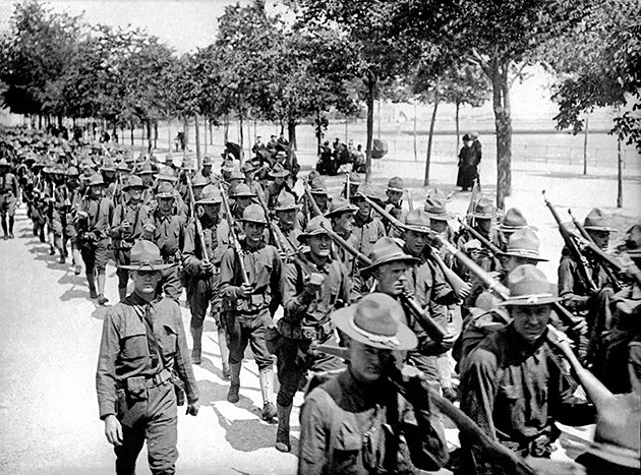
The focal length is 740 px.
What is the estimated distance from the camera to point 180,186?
14680mm

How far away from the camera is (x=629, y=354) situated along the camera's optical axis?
4535mm

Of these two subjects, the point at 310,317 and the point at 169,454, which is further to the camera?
the point at 310,317

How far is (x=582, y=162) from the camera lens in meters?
33.3

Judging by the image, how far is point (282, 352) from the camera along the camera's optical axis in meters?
6.77

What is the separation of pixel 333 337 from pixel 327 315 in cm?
27

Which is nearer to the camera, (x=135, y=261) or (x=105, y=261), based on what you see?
(x=135, y=261)

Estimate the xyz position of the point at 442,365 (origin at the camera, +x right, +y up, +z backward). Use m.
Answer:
(1.28, -1.35, -7.76)

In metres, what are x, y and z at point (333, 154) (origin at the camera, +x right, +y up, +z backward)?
(0.52, 3.40, -30.00)

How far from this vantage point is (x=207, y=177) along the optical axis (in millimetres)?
15352

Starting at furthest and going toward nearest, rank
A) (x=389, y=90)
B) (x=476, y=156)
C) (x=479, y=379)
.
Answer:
(x=389, y=90) > (x=476, y=156) > (x=479, y=379)

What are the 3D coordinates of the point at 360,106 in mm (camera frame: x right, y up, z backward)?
(1369, 4470, -25047)

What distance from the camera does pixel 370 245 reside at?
916 centimetres

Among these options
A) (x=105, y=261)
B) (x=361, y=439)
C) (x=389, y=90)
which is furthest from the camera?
(x=389, y=90)

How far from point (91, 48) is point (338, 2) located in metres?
24.8

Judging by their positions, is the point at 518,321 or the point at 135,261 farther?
the point at 135,261

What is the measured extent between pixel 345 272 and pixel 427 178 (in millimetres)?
17678

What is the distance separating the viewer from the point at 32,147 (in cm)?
2872

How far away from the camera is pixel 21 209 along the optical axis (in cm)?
2492

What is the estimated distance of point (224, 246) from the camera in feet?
31.0

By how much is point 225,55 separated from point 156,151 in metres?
23.2

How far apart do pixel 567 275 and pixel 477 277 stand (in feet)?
7.09

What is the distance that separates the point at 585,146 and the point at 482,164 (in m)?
6.35
